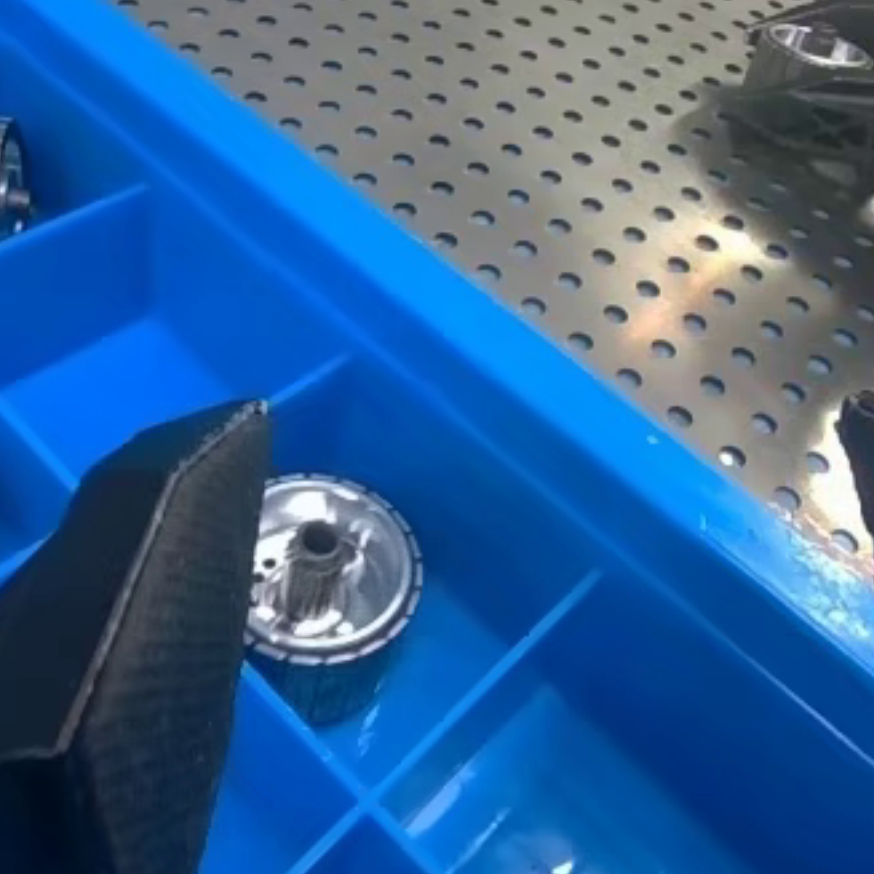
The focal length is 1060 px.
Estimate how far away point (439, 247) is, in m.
0.278
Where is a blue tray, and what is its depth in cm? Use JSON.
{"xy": [637, 757], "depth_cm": 17.1}
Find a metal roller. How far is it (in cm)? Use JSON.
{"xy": [340, 557], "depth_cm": 16.1}
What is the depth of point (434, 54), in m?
0.347
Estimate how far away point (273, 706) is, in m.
0.138
